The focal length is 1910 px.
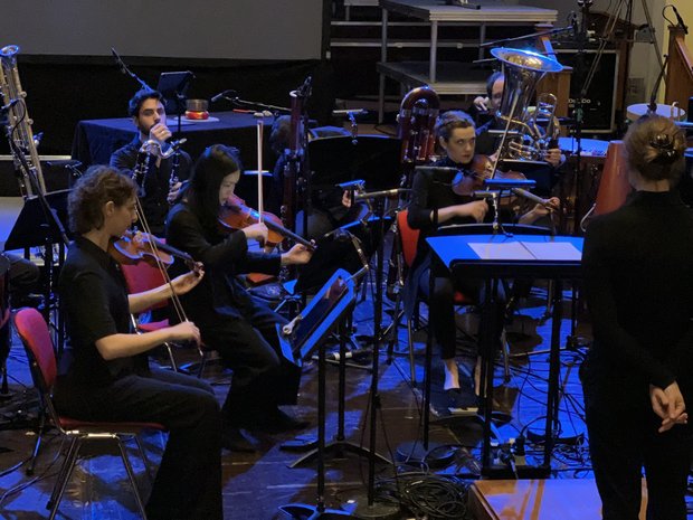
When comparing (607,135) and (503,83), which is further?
(607,135)

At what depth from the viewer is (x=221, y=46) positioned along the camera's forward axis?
18.2 meters

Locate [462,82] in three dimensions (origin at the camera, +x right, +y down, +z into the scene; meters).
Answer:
(1.03, -1.58, 16.92)

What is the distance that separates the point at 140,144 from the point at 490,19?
20.8 ft

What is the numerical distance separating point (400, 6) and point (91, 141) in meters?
4.50

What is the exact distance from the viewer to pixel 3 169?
1708cm

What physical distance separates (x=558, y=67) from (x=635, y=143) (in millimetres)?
5220

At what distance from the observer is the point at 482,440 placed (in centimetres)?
864

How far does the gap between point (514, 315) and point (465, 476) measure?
4036 millimetres

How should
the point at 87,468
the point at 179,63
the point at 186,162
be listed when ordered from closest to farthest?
1. the point at 87,468
2. the point at 186,162
3. the point at 179,63

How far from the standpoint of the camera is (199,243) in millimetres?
8596

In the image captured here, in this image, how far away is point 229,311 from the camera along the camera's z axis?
864cm

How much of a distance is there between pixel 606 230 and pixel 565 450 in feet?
11.7

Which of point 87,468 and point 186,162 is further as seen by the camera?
point 186,162

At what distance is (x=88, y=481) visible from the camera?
7.88m

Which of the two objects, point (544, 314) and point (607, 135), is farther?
point (607, 135)

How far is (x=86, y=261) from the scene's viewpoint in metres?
6.73

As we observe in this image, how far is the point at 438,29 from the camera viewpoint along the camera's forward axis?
66.8ft

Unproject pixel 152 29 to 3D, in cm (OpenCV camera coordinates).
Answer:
(-182, -216, 1788)

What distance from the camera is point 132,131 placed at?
1390cm

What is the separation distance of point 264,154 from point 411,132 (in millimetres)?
5104

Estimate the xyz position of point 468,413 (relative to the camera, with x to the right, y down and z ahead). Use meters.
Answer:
(0.58, 0.73, 9.11)

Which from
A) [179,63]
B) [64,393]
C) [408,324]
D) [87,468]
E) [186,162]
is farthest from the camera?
[179,63]
